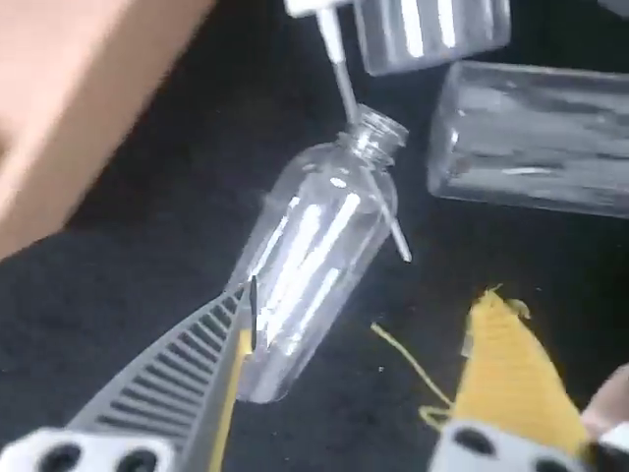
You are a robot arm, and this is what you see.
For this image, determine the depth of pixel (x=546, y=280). around 0.175m
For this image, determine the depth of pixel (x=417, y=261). around 0.184m
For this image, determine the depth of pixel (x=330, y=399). around 0.212m
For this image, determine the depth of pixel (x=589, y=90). around 0.130m
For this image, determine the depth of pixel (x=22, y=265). around 0.228m
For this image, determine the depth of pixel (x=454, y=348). around 0.191m
